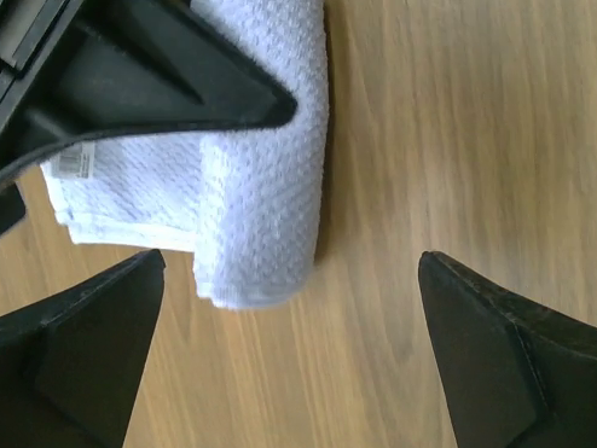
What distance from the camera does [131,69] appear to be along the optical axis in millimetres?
164

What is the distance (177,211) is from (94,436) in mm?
161

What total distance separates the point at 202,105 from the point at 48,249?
23.5cm

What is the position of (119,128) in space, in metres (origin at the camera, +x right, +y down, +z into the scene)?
(-0.066, -0.035, 0.173)

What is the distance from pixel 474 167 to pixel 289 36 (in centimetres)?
8.6

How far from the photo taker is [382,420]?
234 mm

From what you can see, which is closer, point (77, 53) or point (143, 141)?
point (77, 53)

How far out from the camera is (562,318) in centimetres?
8.9

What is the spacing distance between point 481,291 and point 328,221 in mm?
119

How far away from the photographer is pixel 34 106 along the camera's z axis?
165mm

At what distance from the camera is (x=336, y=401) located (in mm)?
245

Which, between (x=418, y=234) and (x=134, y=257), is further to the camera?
(x=418, y=234)

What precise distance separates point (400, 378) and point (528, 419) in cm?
15.0

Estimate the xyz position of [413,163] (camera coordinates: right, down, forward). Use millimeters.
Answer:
(47, -25, 190)

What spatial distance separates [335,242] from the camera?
0.721 feet

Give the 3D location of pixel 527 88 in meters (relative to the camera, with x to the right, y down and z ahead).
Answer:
(0.081, -0.048, 0.162)

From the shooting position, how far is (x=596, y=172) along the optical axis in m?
0.158

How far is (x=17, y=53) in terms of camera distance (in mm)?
153

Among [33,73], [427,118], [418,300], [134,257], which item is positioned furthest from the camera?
[418,300]

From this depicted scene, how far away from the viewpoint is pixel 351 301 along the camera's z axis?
22.4 cm

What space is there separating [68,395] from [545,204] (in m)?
0.160

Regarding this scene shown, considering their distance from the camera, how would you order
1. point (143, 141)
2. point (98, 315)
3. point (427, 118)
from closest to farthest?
point (98, 315) < point (427, 118) < point (143, 141)

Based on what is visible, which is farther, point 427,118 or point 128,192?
point 128,192
